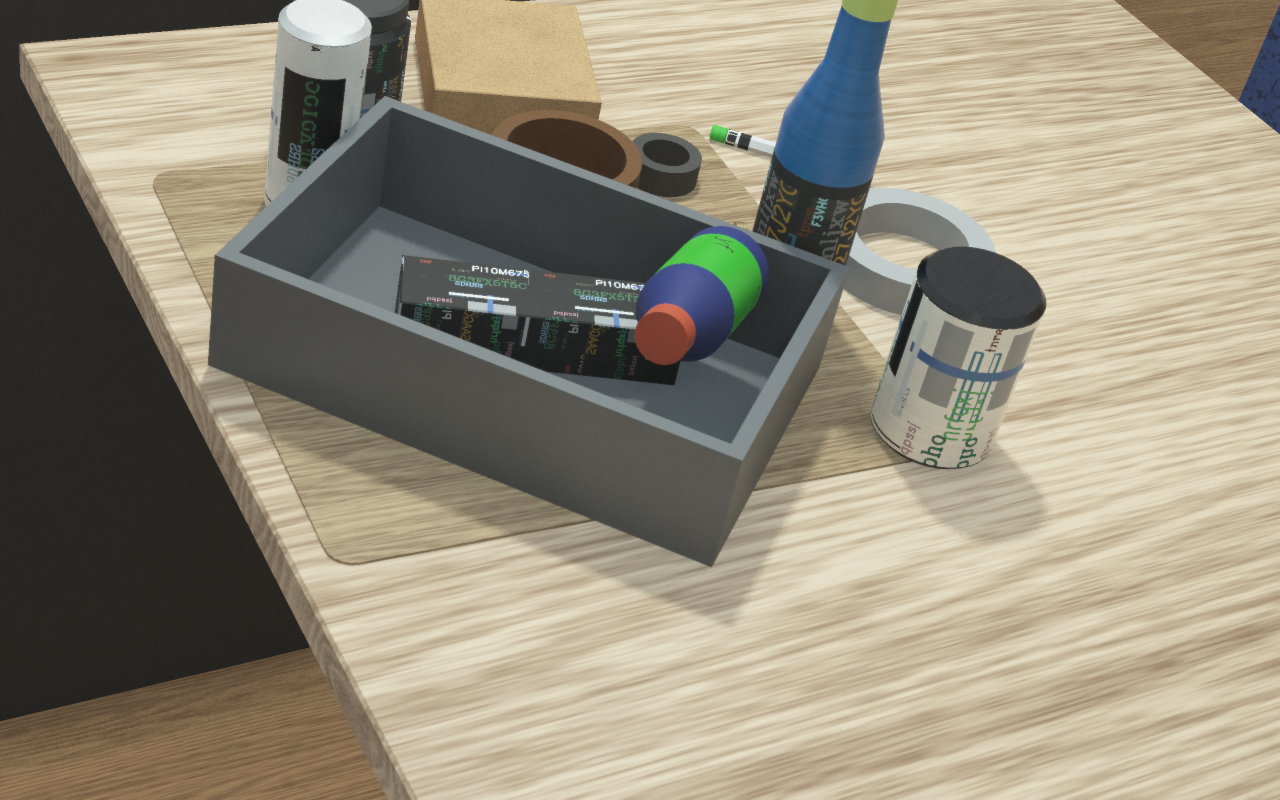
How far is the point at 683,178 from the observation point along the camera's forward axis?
1315 mm

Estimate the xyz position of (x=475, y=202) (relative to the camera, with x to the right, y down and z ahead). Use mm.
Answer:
(-100, -120, 1218)

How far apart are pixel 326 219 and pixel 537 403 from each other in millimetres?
215

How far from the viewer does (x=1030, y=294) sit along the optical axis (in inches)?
43.61

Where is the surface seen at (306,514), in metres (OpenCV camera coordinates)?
(-0.171, 0.059, 1.029)

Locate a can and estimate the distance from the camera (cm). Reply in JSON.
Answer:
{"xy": [956, 357], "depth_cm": 109.8}

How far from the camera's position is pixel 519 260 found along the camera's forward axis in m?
1.229

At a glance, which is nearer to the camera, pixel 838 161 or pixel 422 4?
pixel 838 161

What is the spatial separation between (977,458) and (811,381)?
11.0 cm

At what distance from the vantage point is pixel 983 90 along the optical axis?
152.1 centimetres

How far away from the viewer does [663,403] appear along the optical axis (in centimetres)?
114.6

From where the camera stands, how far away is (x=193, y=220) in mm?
1204

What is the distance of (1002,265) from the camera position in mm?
1125

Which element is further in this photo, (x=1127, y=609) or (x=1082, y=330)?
(x=1082, y=330)

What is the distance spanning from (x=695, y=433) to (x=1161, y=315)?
44.8 cm

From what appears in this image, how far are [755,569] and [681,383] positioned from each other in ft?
0.488

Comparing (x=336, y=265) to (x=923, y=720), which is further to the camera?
(x=336, y=265)

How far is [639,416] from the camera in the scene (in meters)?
1.018
